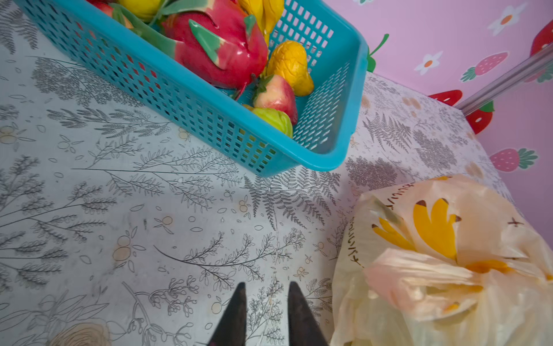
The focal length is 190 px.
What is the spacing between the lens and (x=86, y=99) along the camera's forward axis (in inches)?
8.16

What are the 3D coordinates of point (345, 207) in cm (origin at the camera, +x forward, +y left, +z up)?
(28.2, -11.2, -3.5)

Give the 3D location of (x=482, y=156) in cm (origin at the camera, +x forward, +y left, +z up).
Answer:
(54.7, -60.9, 6.6)

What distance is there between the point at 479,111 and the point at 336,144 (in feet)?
2.701

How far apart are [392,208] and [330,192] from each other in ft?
0.320

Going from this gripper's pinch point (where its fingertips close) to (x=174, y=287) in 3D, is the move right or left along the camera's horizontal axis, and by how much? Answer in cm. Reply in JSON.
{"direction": "left", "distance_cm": 8.3}

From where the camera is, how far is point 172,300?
168 mm

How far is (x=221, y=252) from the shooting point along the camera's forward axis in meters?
0.197

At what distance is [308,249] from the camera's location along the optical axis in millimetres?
234

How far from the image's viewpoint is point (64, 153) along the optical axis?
0.181 m

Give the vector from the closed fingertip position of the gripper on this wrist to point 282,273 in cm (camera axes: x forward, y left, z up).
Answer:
(11.8, -1.7, -4.4)

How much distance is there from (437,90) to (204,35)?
2.419ft

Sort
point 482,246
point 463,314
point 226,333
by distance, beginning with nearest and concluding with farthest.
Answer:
point 226,333
point 463,314
point 482,246

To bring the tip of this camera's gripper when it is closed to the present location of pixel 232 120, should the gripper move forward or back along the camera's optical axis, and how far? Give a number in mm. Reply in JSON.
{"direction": "forward", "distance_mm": 50}

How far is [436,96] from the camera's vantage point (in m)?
0.629

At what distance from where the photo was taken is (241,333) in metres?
0.069

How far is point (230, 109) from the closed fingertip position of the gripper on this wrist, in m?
0.110

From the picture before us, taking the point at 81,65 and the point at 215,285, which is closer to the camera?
the point at 215,285

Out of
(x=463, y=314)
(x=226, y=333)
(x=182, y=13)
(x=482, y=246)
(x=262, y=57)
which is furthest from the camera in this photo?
(x=262, y=57)

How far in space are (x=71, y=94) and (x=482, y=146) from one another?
99.6 centimetres

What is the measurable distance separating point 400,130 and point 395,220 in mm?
333

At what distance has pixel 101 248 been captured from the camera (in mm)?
164

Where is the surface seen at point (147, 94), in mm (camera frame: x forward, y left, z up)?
(199, 124, 83)

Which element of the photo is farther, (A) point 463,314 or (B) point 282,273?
(B) point 282,273

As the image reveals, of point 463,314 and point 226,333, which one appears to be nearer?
point 226,333

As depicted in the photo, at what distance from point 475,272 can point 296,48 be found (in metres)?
0.291

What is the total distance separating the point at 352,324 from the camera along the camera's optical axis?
16.9 cm
